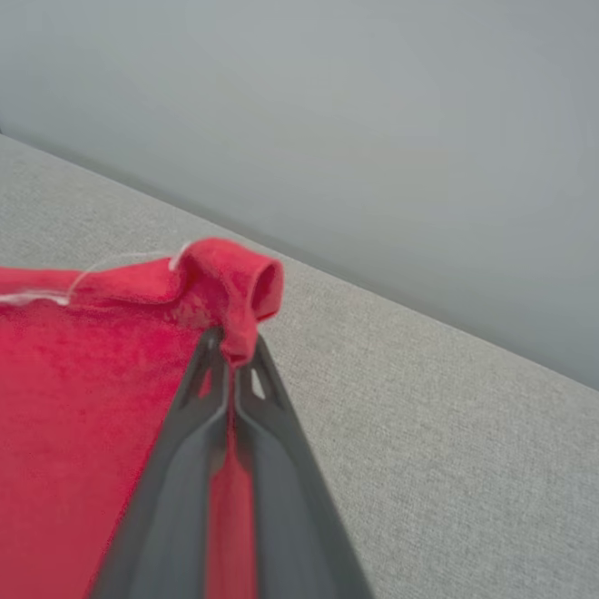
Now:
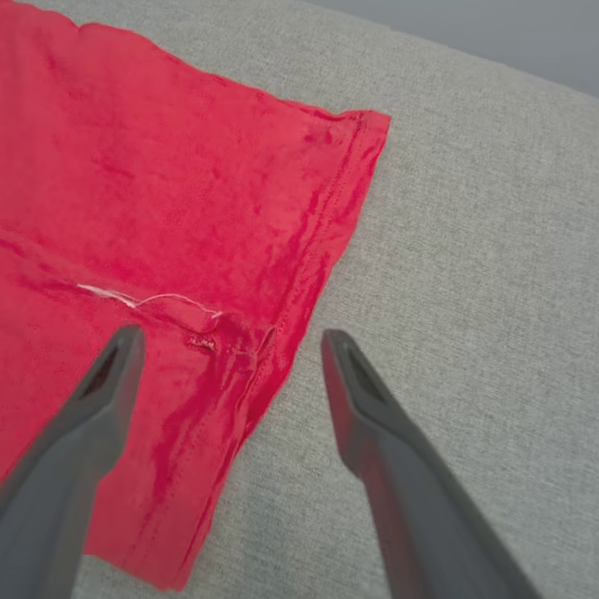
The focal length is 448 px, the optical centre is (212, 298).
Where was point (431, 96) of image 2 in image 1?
[427, 409]
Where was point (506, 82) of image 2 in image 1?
[500, 389]
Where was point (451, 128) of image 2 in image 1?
[446, 449]
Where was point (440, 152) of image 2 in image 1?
[434, 480]
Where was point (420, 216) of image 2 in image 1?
[412, 560]
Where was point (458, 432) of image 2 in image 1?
out of view
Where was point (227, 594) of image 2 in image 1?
out of view
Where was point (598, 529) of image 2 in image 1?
out of view
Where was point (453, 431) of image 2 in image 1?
out of view
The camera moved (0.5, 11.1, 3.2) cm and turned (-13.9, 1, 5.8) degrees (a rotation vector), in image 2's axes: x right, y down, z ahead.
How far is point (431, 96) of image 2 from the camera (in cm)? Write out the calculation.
Same point in image 1: (427, 409)
Lens distortion: small
With the camera's turn undone = (427, 409) rotated by (13.9, -1, -5.8) degrees = (417, 277)
Parallax in y = 277 - 96 = 181 px
Pixels from centre = 277 - 298 = -21 px
Depth = (focal length * move down - pixels from centre * move ahead) / parallax = (448 * 11.1 - (-21) * 3.2) / 181 = (4972.8 - (-67.2)) / 181 = 5040 / 181 = 27.8 cm
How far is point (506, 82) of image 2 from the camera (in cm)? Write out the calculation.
Same point in image 1: (500, 389)
Lens distortion: too large to triangulate
Depth by eye ~ 29.1 cm
